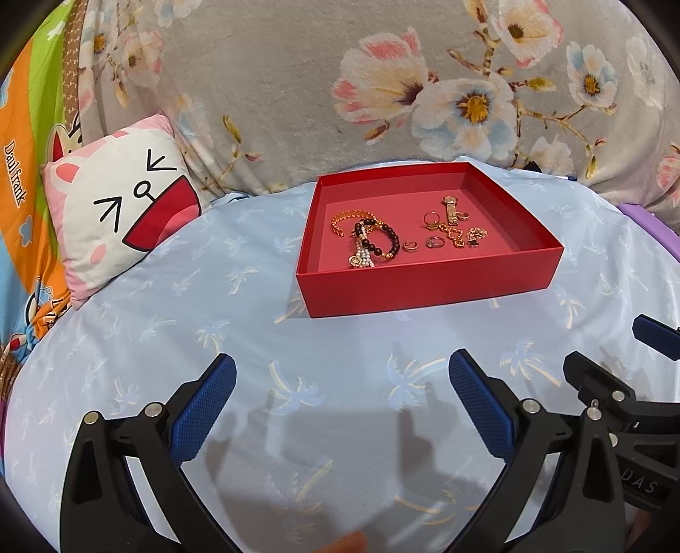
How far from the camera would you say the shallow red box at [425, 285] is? Approx. 19.8 centimeters
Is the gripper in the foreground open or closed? The gripper is open.
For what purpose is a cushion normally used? A cushion is normally used to provide comfort or support when sitting or lying down.
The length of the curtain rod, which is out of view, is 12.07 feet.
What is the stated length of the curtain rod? 12.07 feet
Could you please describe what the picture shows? The picture shows an open black gripper with blue pads in front of a shallow red box of jewellery, which rests on a light blue patterned sheet with a cartoon-face cushion to the left and a floral fabric behind.
